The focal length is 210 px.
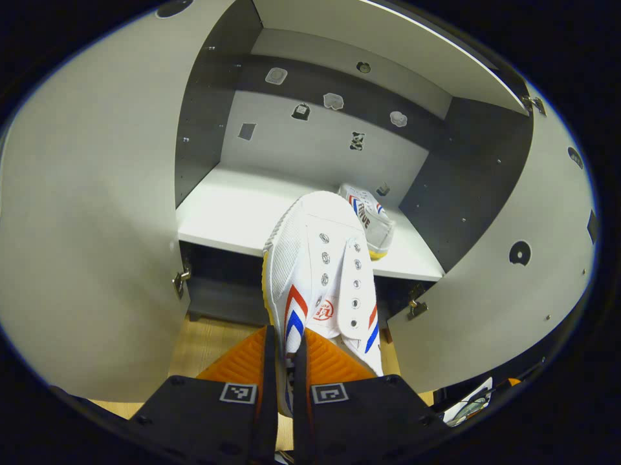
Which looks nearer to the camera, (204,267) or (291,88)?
(291,88)

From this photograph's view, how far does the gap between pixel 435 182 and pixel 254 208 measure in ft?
1.454

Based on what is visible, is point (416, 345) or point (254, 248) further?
point (416, 345)

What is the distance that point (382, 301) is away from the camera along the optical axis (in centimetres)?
52.7

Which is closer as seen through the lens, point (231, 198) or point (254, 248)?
point (254, 248)

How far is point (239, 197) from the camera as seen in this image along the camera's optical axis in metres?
0.348

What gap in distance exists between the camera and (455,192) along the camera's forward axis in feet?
1.277

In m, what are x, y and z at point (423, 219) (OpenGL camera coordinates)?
(0.290, 0.037, -0.472)

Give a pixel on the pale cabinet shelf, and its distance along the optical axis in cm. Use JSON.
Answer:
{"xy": [232, 214], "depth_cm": 30.6}

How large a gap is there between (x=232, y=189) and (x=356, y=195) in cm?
23.6

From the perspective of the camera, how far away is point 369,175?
20.05 inches

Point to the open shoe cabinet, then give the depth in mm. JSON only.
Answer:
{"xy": [323, 143], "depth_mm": 437}

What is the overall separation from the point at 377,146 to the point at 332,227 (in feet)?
1.307

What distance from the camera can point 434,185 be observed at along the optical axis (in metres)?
0.449

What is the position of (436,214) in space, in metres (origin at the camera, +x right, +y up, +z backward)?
(0.308, 0.049, -0.435)

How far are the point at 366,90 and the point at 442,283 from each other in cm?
49.5

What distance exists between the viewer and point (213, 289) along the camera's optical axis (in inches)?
15.64

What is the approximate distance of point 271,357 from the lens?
90 mm

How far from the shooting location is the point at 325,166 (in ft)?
1.585
